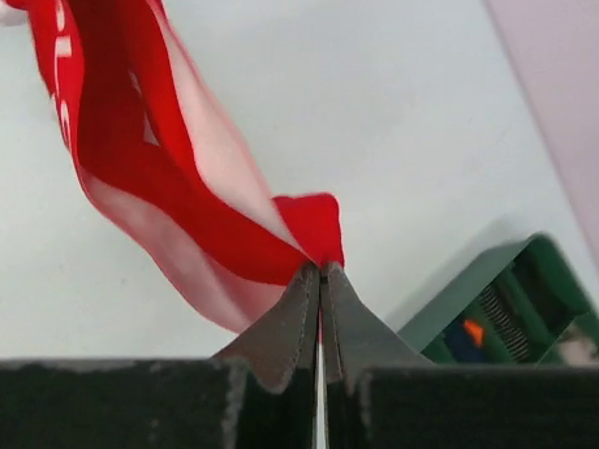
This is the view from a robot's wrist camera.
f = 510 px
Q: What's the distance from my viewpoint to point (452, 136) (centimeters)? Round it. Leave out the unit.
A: 62
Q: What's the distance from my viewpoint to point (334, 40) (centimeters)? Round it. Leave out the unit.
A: 58
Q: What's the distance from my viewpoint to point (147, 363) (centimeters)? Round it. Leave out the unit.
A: 4
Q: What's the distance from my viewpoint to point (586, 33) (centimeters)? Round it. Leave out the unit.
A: 57
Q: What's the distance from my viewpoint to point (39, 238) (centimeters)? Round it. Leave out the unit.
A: 45
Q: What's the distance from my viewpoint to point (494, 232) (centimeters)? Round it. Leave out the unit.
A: 62
